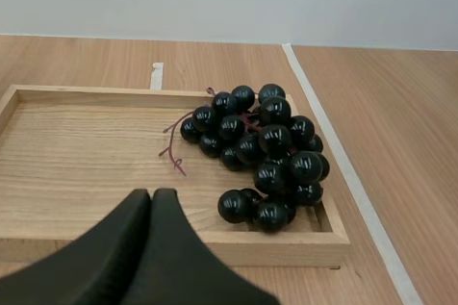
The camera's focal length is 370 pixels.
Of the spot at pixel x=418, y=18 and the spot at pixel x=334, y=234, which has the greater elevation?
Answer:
the spot at pixel x=418, y=18
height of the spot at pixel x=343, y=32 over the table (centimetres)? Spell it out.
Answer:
two centimetres
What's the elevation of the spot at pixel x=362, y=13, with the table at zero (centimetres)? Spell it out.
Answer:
five centimetres
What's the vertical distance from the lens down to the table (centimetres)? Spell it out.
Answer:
twenty-two centimetres
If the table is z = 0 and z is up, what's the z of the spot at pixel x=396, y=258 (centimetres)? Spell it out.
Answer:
zero centimetres
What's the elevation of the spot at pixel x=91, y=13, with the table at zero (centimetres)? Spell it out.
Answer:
three centimetres
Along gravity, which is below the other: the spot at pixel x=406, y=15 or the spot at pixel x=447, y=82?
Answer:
the spot at pixel x=447, y=82
